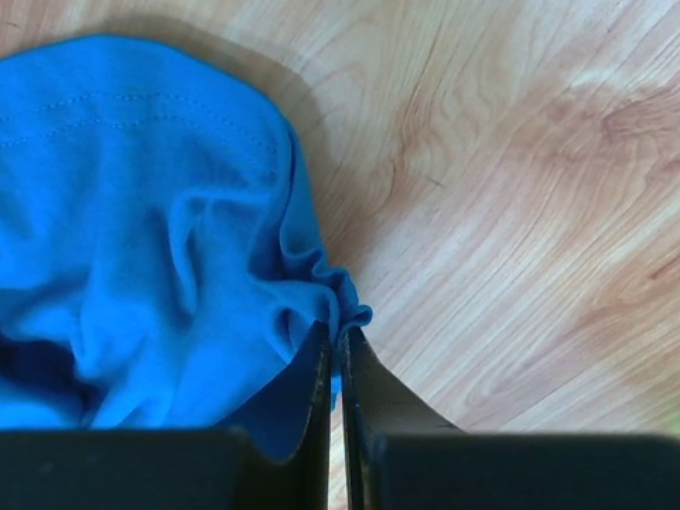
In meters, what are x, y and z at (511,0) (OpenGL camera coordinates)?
(0.037, 0.054, -0.117)

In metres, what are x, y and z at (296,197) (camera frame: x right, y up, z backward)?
(-0.011, 0.015, -0.145)

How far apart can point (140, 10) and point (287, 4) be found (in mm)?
36

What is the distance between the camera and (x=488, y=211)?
149 mm

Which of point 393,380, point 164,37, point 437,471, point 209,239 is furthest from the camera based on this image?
point 209,239

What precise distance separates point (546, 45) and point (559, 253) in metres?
0.059

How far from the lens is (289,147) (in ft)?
0.457

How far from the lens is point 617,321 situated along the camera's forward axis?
166 millimetres

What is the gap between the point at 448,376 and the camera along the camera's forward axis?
0.628ft

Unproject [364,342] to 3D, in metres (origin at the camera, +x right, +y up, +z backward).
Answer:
(0.006, -0.020, -0.127)

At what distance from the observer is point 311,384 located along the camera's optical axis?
9.8cm

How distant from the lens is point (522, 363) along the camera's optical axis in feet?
0.598

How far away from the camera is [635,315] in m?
0.163

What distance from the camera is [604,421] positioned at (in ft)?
0.638

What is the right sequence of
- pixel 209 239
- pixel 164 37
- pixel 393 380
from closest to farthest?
pixel 393 380 → pixel 164 37 → pixel 209 239

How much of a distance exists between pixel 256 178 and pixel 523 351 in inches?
4.03

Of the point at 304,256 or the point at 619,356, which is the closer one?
the point at 304,256

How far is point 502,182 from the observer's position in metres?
0.143

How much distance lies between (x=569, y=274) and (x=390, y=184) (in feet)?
0.193

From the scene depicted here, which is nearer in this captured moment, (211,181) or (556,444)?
(556,444)

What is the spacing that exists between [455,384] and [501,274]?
0.052m

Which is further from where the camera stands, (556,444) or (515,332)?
(515,332)
